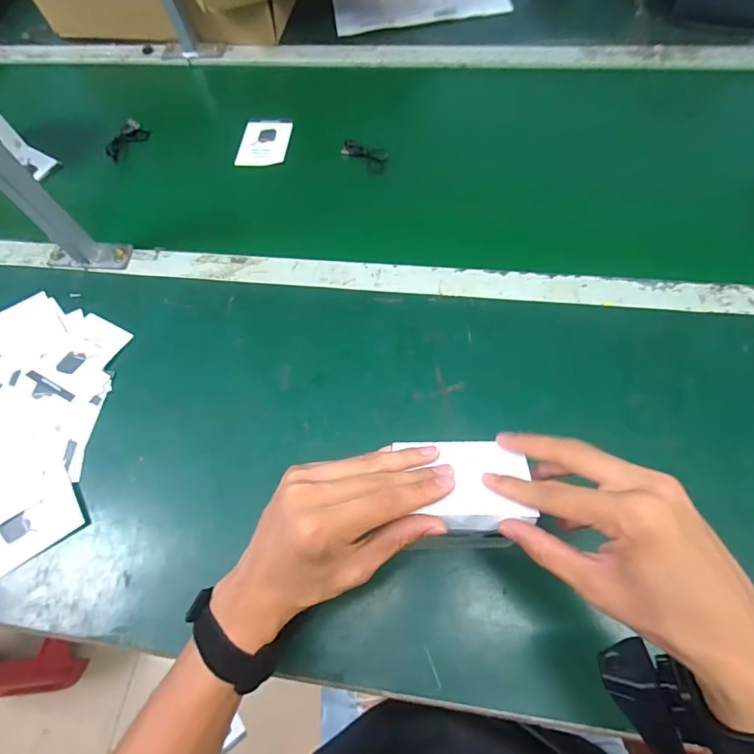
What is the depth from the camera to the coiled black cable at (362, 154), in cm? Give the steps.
Opposite edges: (341, 149), (386, 163)
True span parallel to the image plane ≈ 6.8 cm
Span in the image = √((386 − 341)² + (163 − 149)²) = 47 px
Focal length ≈ 450 px
Depth = focal length × true span ÷ span in the image = 450 × 6.8 ÷ 47 = 65.1 cm
